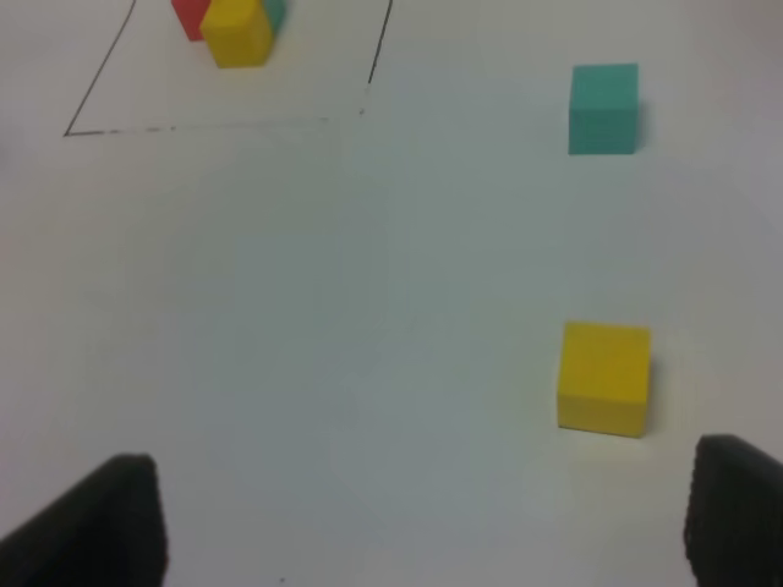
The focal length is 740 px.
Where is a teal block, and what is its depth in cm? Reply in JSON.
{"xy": [602, 109], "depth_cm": 45.0}
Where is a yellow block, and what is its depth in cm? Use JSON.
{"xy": [606, 378], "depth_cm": 35.1}
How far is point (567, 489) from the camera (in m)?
0.359
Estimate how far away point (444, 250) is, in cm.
46.2
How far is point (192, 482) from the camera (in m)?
0.397
